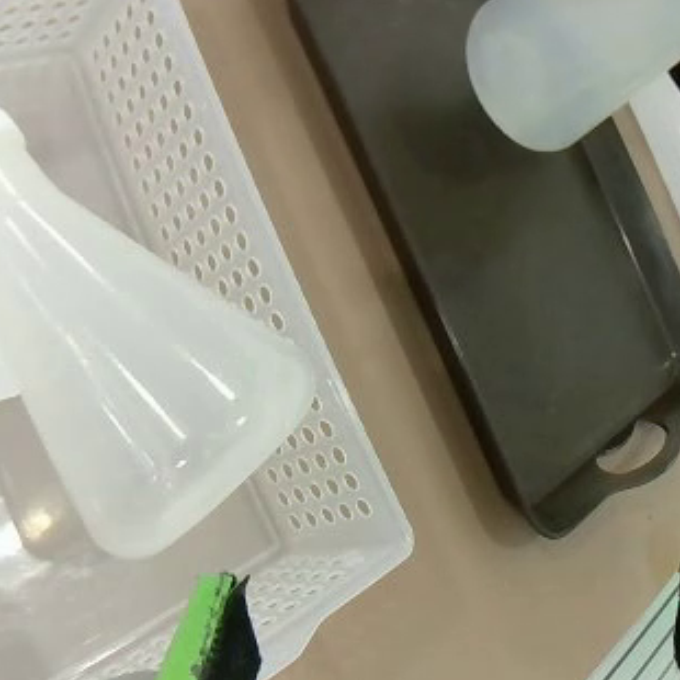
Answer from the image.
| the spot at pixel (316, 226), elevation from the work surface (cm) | 0.0 |
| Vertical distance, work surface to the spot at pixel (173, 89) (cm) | 5.8 |
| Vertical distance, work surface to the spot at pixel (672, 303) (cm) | 1.8 |
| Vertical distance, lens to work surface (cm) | 32.1 |
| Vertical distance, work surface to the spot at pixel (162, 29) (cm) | 6.7 |
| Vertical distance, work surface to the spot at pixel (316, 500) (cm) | 3.8 |
